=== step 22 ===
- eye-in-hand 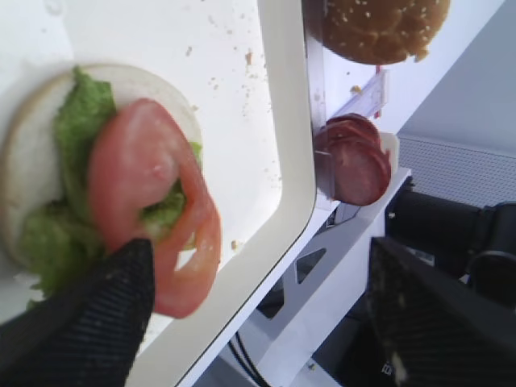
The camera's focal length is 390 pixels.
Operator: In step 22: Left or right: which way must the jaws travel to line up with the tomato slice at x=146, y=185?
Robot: left
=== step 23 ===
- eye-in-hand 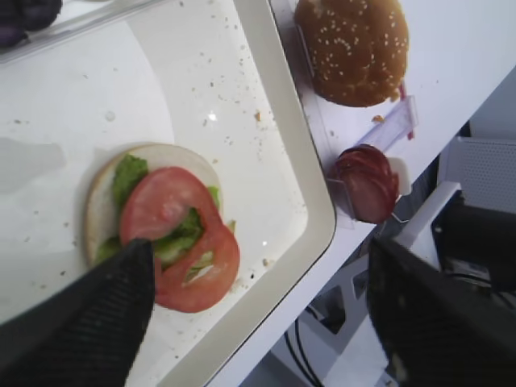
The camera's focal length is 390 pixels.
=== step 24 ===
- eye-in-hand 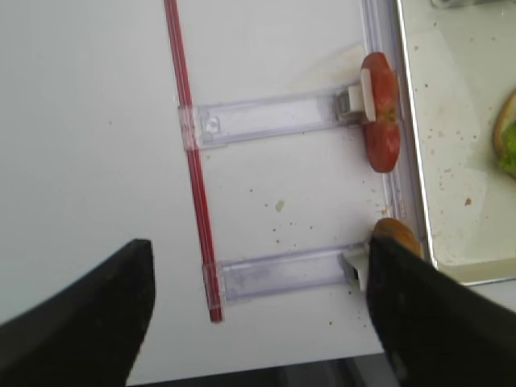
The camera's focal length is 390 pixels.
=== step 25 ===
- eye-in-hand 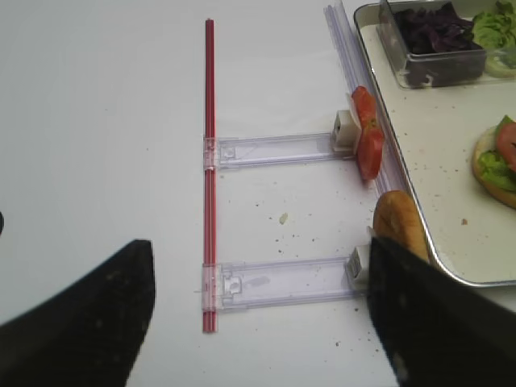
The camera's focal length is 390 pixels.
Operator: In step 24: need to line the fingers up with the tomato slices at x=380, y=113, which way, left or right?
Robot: right
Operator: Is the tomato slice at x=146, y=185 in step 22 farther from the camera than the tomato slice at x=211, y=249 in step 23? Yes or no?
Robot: no
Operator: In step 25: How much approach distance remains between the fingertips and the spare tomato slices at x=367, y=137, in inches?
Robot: roughly 9.5in
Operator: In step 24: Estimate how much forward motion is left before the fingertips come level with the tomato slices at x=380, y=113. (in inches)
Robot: roughly 7.3in
